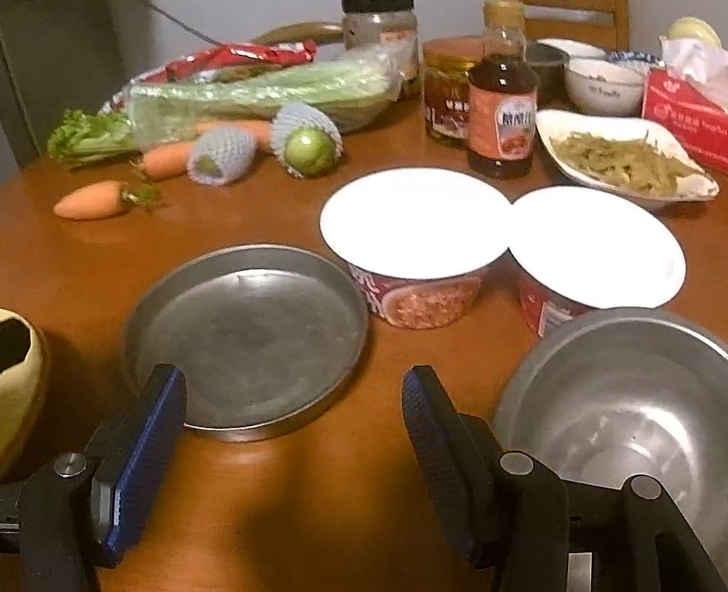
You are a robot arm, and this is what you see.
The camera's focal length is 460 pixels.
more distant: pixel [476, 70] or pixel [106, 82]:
pixel [106, 82]
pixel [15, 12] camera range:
62 centimetres
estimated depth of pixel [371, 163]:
42 centimetres
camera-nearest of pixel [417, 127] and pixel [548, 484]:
pixel [548, 484]
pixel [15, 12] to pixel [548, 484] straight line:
113 centimetres
